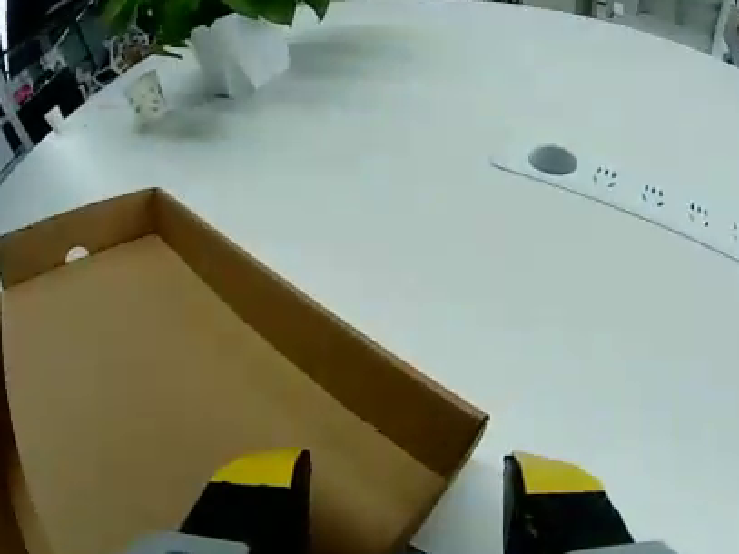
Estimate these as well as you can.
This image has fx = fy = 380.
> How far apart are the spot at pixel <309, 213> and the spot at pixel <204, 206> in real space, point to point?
Approximately 11.9 cm
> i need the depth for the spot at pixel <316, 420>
Approximately 16.5 cm
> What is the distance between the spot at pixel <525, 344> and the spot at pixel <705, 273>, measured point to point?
Approximately 14.6 cm
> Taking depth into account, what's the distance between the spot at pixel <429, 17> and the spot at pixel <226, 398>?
Approximately 74.7 cm
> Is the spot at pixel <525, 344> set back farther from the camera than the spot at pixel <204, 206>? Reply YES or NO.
NO
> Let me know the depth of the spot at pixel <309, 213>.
Approximately 29.0 cm
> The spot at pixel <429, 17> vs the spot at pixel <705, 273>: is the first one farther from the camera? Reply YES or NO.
YES
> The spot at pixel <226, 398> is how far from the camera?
Approximately 17.0 cm
